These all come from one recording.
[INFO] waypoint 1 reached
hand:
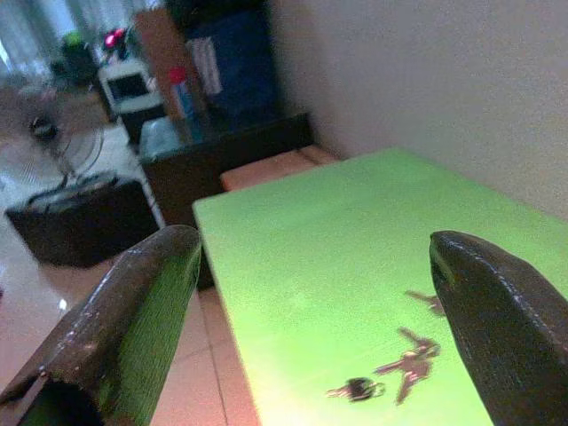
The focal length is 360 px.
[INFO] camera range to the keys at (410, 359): 0.35 metres
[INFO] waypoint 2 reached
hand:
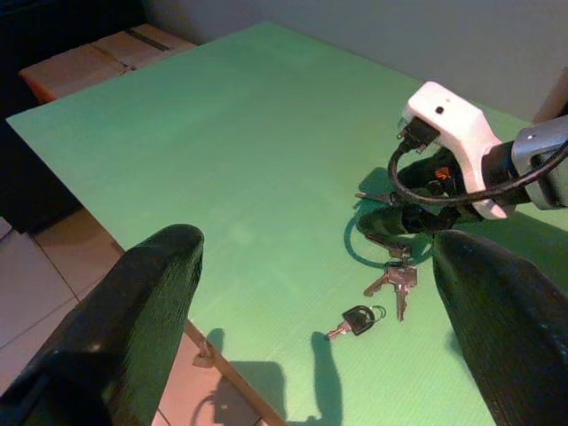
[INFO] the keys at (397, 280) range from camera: 0.31 metres
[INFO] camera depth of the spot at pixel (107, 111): 0.46 metres
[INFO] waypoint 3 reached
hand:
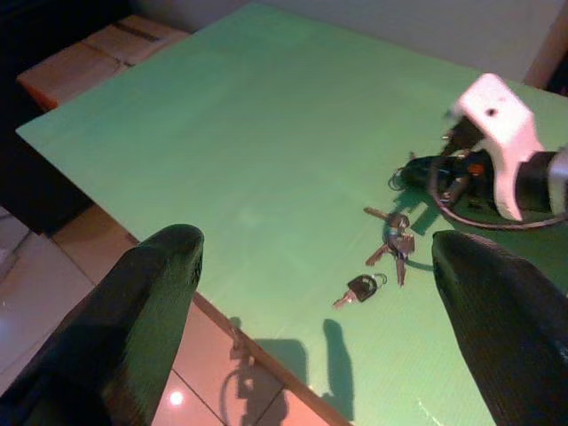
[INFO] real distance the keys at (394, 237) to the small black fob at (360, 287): 0.06 metres
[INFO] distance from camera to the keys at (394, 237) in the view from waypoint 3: 0.33 metres
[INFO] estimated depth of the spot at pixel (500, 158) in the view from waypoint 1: 0.54 metres
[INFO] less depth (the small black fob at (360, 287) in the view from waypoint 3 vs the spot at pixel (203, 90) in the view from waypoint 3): The small black fob at (360, 287) in the view from waypoint 3
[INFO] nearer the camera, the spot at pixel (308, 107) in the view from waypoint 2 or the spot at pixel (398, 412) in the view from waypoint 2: The spot at pixel (398, 412) in the view from waypoint 2
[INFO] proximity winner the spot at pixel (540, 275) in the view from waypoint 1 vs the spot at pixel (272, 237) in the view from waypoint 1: The spot at pixel (540, 275) in the view from waypoint 1
